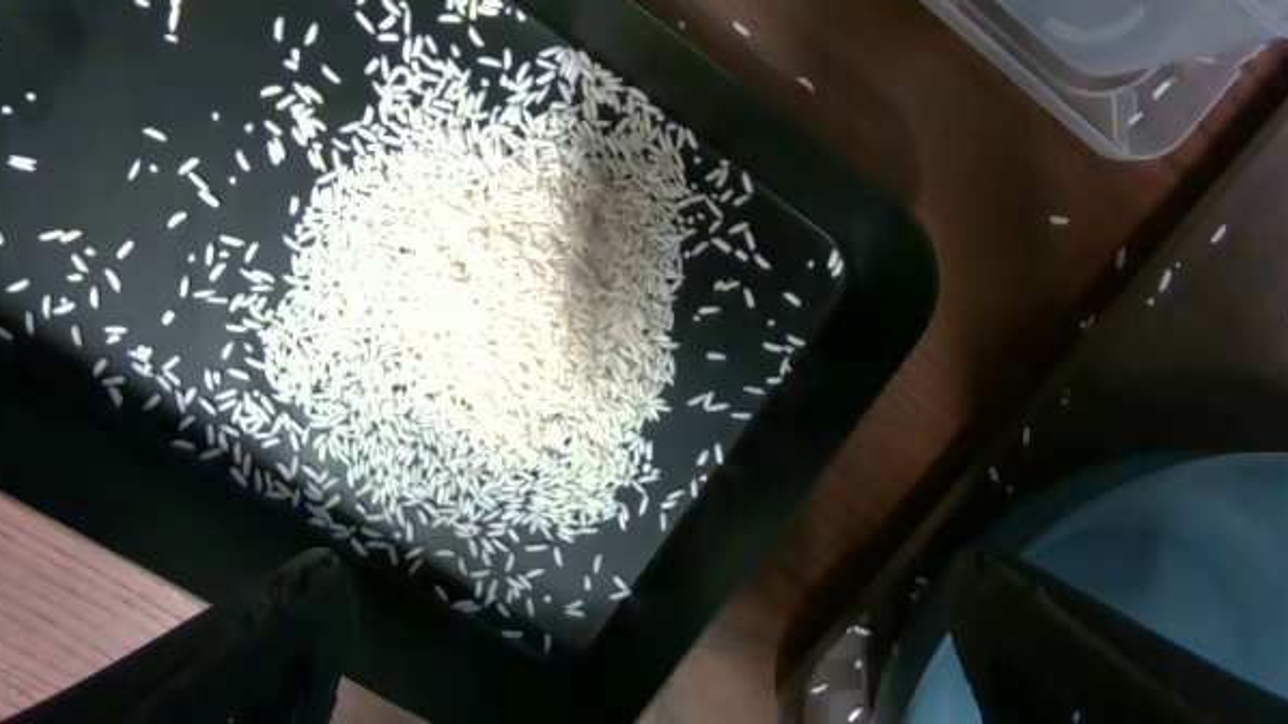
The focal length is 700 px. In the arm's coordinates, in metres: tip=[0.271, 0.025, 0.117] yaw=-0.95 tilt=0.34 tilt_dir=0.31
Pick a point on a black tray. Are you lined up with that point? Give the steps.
Black tray: pixel (80, 98)
Going straight down, the gripper lands at: (600, 394)
Error right in the picture ≈ -0.145 m
Error up in the picture ≈ 0.086 m
Picture right, in the arm's axes = (cos(yaw), sin(yaw)) = (cos(-0.95), sin(-0.95)) = (0.582, -0.813)
Picture up, in the arm's axes = (-sin(yaw), cos(yaw)) = (0.813, 0.582)
Move = error right * picture right + error up * picture up = -0.145 * (0.582, -0.813) + 0.086 * (0.813, 0.582) = (-0.014, 0.168) m
New position = tip + move = (0.271, 0.025) + (-0.014, 0.168) = (0.257, 0.193) m
Length of the move = sqrt((-0.014)^2 + 0.168^2) = 0.169 m
Lined up (within 0.02 m)? 0.169 >= 0.02, so no
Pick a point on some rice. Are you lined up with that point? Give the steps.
Rice: pixel (479, 317)
Going straight down, the gripper lands at: (600, 394)
Error right in the picture ≈ -0.036 m
Error up in the picture ≈ 0.023 m
Picture right, in the arm's axes = (cos(yaw), sin(yaw)) = (cos(-0.95), sin(-0.95)) = (0.582, -0.813)
Picture up, in the arm's axes = (-sin(yaw), cos(yaw)) = (0.813, 0.582)
Move = error right * picture right + error up * picture up = -0.036 * (0.582, -0.813) + 0.023 * (0.813, 0.582) = (-0.002, 0.043) m
New position = tip + move = (0.271, 0.025) + (-0.002, 0.043) = (0.269, 0.068) m
Length of the move = sqrt((-0.002)^2 + 0.043^2) = 0.043 m
Lined up (within 0.02 m)? 0.043 >= 0.02, so no
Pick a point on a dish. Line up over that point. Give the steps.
Dish: pixel (1187, 574)
Going straight down, the gripper lands at: (600, 394)
Error right in the picture ≈ 0.206 m
Error up in the picture ≈ -0.068 m
Picture right, in the arm's axes = (cos(yaw), sin(yaw)) = (cos(-0.95), sin(-0.95)) = (0.582, -0.813)
Picture up, in the arm's axes = (-sin(yaw), cos(yaw)) = (0.813, 0.582)
Move = error right * picture right + error up * picture up = 0.206 * (0.582, -0.813) + (-0.068) * (0.813, 0.582) = (0.065, -0.207) m
New position = tip + move = (0.271, 0.025) + (0.065, -0.207) = (0.336, -0.182) m
Length of the move = sqrt(0.065^2 + (-0.207)^2) = 0.217 m
Lined up already (within 0.02 m)? 0.217 >= 0.02, so no
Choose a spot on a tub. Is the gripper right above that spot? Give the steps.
Tub: pixel (1116, 46)
Going straight down, the gripper lands at: (600, 394)
Error right in the picture ≈ 0.156 m
Error up in the picture ≈ 0.107 m
Picture right, in the arm's axes = (cos(yaw), sin(yaw)) = (cos(-0.95), sin(-0.95)) = (0.582, -0.813)
Picture up, in the arm's axes = (-sin(yaw), cos(yaw)) = (0.813, 0.582)
Move = error right * picture right + error up * picture up = 0.156 * (0.582, -0.813) + 0.107 * (0.813, 0.582) = (0.178, -0.065) m
New position = tip + move = (0.271, 0.025) + (0.178, -0.065) = (0.449, -0.040) m
Length of the move = sqrt(0.178^2 + (-0.065)^2) = 0.189 m
Lined up (within 0.02 m)? 0.189 >= 0.02, so no
